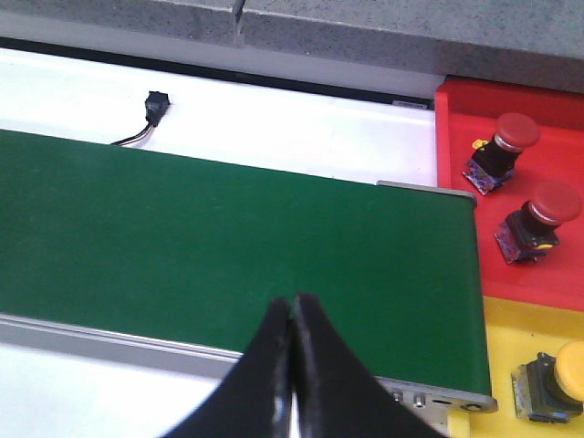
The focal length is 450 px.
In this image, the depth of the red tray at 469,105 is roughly 0.490 m.
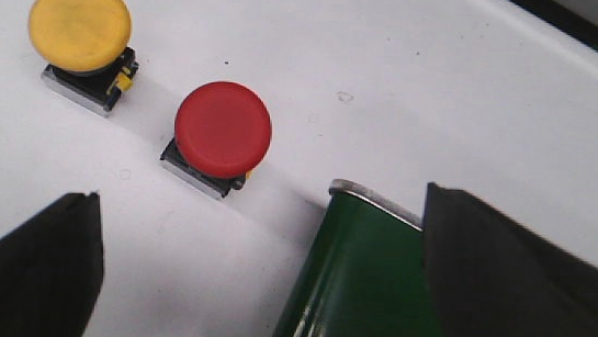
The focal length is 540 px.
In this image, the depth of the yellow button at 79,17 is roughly 0.210 m.
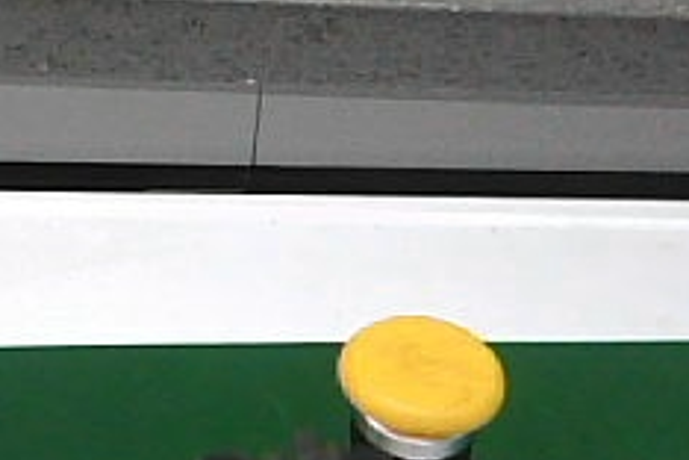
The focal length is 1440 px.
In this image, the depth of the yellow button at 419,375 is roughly 0.302 m.
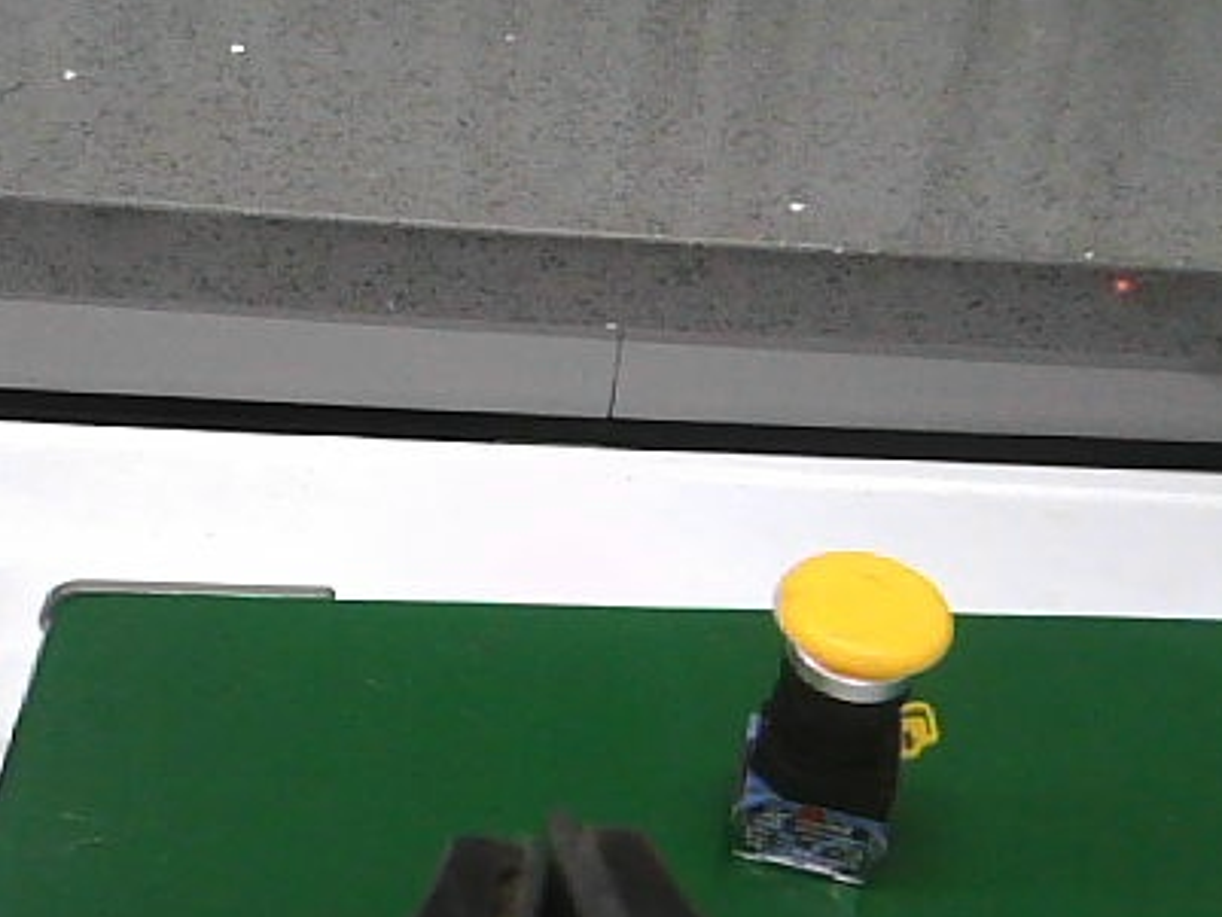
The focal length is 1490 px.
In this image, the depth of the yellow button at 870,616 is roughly 0.324 m.
